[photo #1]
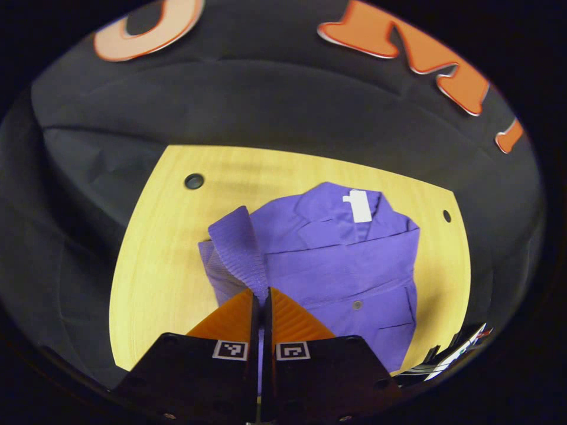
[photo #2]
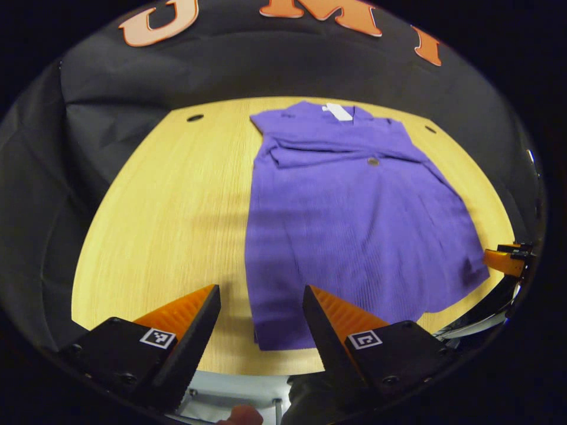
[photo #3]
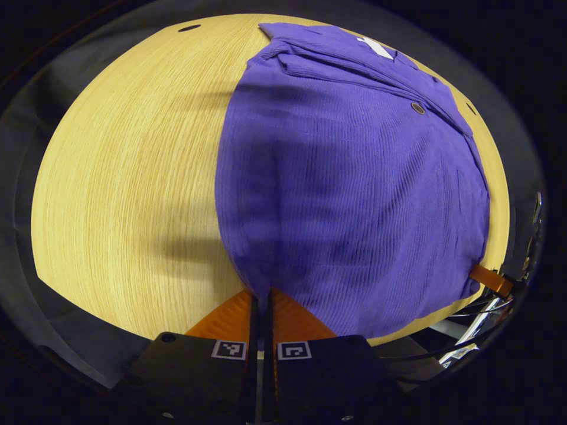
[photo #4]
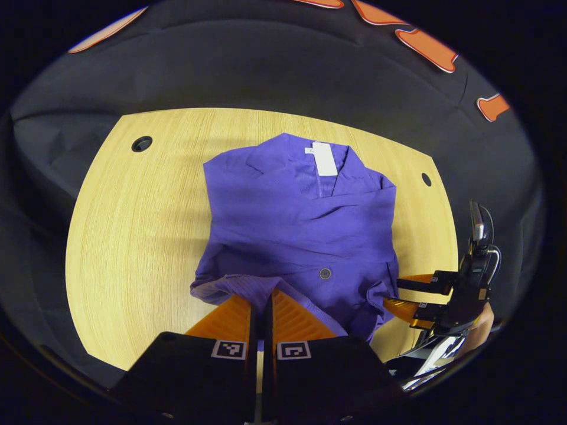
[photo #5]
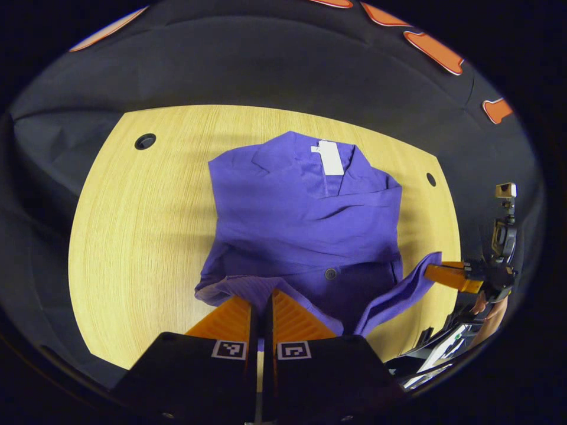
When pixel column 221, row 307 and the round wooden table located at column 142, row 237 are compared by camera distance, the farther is the round wooden table located at column 142, row 237.
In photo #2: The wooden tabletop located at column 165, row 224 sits 246 millimeters from the camera.
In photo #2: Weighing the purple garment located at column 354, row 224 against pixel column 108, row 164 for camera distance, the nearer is the purple garment located at column 354, row 224.
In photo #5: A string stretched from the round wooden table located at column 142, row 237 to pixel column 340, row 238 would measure 387 millimeters.
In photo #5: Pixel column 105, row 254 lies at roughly 249 millimeters from the camera.
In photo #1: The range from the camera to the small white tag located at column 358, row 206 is 507 millimeters.
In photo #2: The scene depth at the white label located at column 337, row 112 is 491 millimeters.
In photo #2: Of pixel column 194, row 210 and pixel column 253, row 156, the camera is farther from pixel column 253, row 156.
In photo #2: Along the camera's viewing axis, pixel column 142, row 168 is 336 millimeters out.
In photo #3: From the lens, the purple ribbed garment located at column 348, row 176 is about 146 millimeters away.
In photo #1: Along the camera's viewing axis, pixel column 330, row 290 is 374 millimeters out.
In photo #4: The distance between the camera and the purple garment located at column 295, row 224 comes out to 353 millimeters.
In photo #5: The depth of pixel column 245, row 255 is 307 millimeters.
